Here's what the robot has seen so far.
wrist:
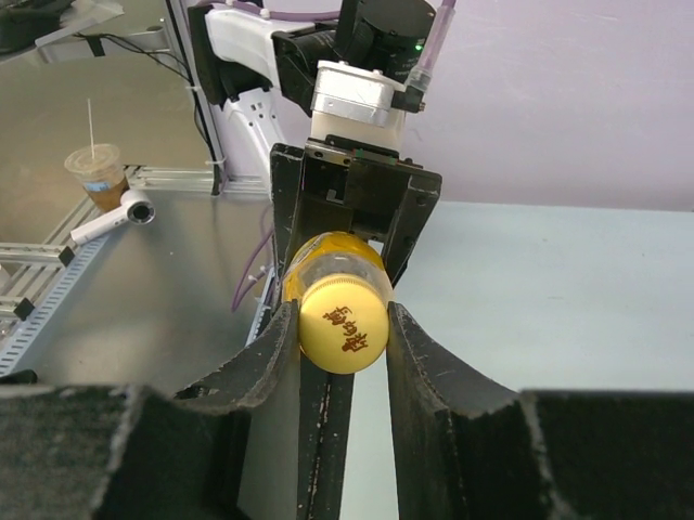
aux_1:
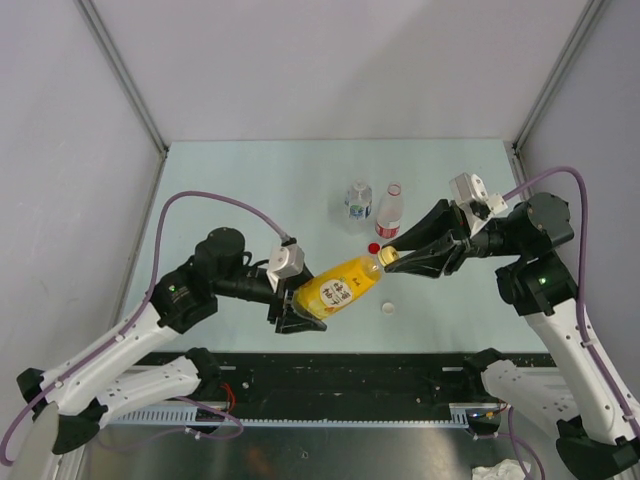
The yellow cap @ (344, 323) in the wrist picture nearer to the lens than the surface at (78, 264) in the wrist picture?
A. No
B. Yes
B
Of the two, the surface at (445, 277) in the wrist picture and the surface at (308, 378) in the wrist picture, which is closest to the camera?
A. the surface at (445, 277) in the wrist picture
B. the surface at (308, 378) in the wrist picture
B
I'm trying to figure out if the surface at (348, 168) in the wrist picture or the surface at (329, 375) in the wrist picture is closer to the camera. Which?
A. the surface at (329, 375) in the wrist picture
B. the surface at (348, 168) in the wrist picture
B
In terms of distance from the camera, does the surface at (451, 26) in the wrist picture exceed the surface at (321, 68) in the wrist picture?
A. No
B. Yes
B
